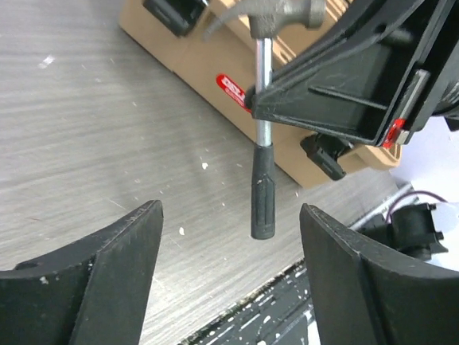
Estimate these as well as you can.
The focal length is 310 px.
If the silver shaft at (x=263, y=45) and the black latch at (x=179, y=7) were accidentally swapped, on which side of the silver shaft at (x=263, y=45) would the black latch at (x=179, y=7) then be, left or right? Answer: right
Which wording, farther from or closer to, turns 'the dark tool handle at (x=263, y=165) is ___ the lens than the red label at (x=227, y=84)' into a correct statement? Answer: closer to
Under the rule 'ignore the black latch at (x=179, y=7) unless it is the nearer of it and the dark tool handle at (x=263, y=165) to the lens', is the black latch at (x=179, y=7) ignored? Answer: yes
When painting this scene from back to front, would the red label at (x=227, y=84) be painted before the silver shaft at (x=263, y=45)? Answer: yes
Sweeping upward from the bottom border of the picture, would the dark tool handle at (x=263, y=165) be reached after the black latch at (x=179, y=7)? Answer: no
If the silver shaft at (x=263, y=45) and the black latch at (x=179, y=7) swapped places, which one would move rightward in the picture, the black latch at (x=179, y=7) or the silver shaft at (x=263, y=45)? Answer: the black latch
